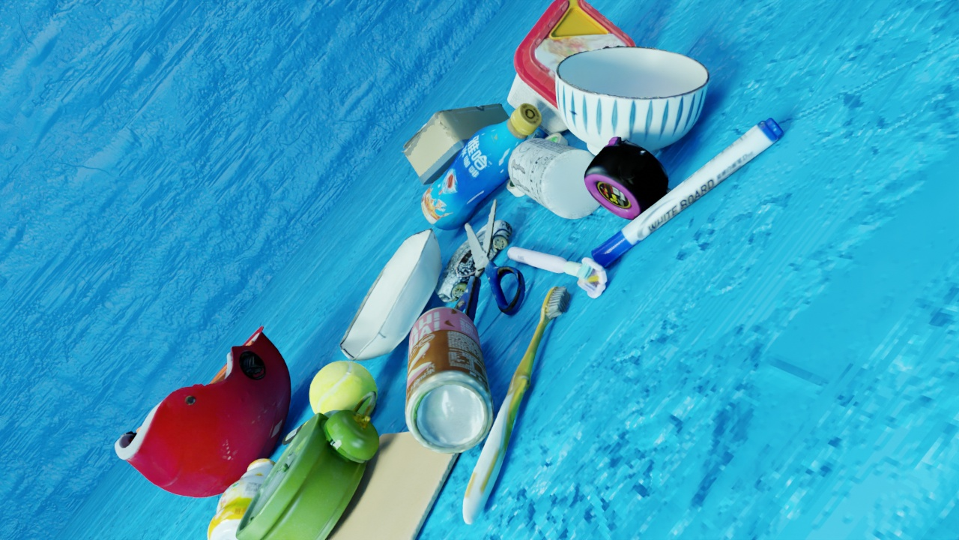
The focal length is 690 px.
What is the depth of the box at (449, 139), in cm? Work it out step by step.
Edge pixels: (417, 175), (501, 104)
Actual span parallel to the image plane ~ 14.4 cm
Apparent span = sqrt((501 - 417)**2 + (175 - 104)**2) = 110 px
Depth = focal length * actual span / apparent span = 690 * 14.4 / 110 = 90.3 cm
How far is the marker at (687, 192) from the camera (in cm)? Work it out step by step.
Edge pixels: (595, 261), (777, 124)
Actual span parallel to the image plane ~ 15.2 cm
Apparent span = sqrt((777 - 595)**2 + (261 - 124)**2) = 228 px
Depth = focal length * actual span / apparent span = 690 * 15.2 / 228 = 46.0 cm
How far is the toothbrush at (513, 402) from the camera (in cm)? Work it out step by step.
Edge pixels: (564, 287), (465, 523)
Actual span parallel to the image plane ~ 16.9 cm
Apparent span = sqrt((564 - 465)**2 + (523 - 287)**2) = 256 px
Depth = focal length * actual span / apparent span = 690 * 16.9 / 256 = 45.6 cm
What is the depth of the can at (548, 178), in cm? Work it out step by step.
Edge pixels: (508, 160), (592, 160)
Actual span parallel to the image plane ~ 7.7 cm
Apparent span = 592 - 508 = 84 px
Depth = focal length * actual span / apparent span = 690 * 7.7 / 84 = 63.2 cm
